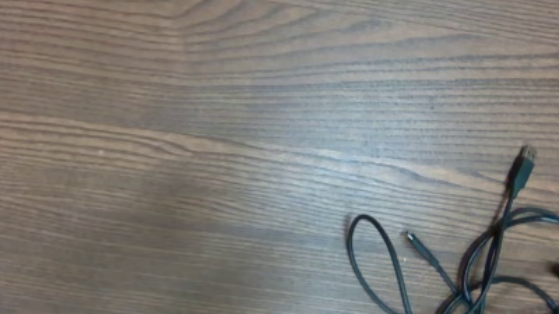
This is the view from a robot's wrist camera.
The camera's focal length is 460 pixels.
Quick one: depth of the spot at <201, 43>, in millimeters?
396 mm.
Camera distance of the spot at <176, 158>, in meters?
0.387 m.
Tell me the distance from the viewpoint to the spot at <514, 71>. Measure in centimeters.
40.6 cm.
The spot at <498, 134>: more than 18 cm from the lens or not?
Yes.
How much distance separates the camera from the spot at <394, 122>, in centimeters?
39.7 cm.
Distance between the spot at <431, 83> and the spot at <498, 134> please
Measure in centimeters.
7.6 cm.
